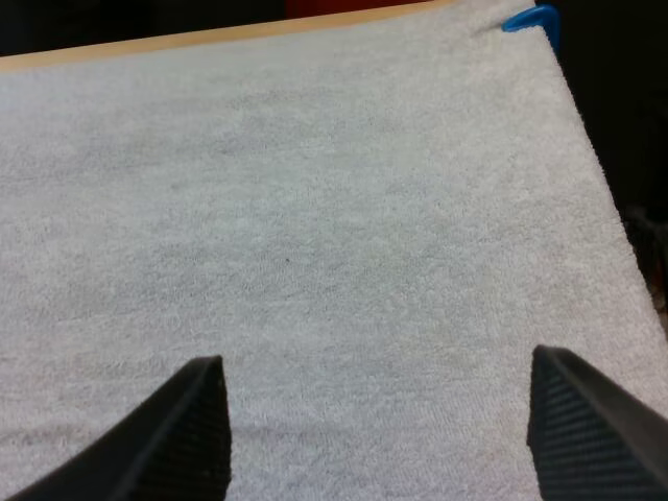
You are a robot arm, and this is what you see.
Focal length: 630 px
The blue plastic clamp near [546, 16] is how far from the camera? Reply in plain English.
The blue plastic clamp near [546, 16] sits about 61.6 cm away.
